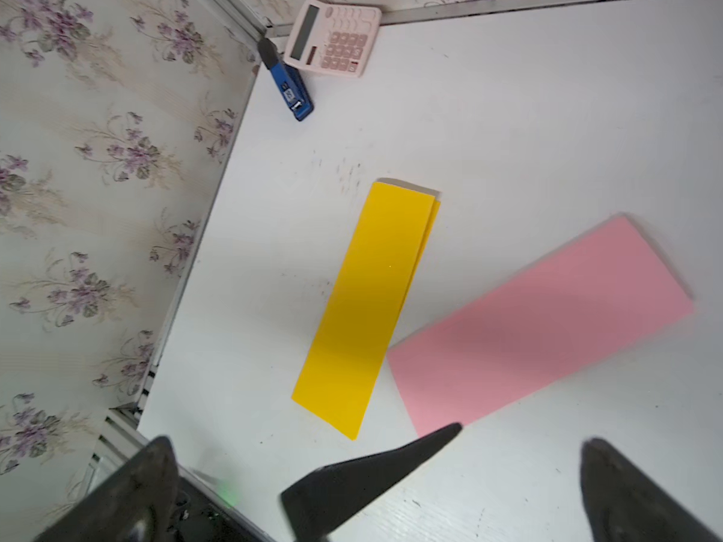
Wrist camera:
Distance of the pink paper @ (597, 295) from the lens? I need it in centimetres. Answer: That's 41.2 centimetres.
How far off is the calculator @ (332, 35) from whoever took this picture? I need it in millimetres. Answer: 679 millimetres from the camera.
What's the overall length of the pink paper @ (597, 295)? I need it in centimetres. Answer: close to 30.2 centimetres
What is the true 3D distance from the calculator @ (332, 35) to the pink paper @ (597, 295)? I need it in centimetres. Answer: Roughly 54.0 centimetres.
